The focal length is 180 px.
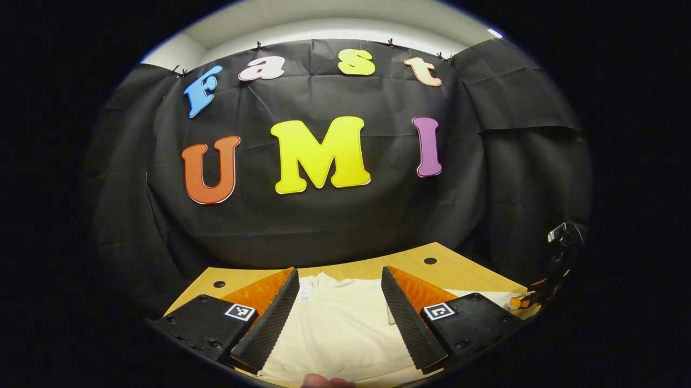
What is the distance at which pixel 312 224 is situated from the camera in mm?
608

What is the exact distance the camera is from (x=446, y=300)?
0.07 m

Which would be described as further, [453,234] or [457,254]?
[453,234]

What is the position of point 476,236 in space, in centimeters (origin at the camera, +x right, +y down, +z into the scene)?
(74.9, 24.9, 74.3)

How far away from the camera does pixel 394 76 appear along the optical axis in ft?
1.94

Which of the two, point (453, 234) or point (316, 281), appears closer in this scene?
point (316, 281)

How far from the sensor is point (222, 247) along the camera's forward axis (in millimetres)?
560

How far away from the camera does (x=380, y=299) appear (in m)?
0.39

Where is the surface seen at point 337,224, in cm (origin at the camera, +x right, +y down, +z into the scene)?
(-2.7, 11.4, 62.6)

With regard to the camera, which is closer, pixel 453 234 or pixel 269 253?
pixel 269 253

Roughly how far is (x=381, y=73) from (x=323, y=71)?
26.9cm

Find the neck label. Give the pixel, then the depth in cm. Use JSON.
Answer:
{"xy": [305, 291], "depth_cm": 44.6}

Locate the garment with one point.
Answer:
(340, 328)

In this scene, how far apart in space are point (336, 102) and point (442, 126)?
19.93 inches

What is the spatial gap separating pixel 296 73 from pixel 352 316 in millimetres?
978

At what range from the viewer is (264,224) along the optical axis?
579 millimetres

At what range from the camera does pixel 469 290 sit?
0.33 metres

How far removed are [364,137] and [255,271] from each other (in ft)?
2.41

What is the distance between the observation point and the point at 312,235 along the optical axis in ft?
2.02
